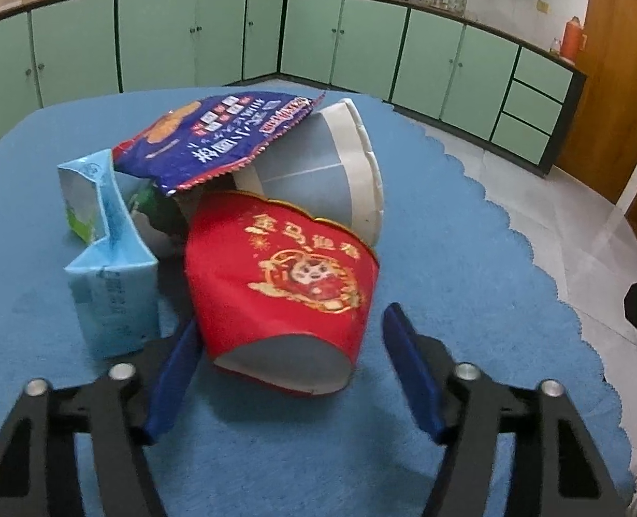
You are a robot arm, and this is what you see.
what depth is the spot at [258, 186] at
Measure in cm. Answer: 14.6 centimeters
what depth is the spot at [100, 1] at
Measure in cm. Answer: 77.5 centimeters
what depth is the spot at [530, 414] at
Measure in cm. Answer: 6.4 centimeters
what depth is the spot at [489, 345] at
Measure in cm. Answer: 15.3 centimeters
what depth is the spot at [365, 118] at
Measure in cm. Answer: 34.3 centimeters
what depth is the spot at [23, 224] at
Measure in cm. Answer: 15.6 centimeters
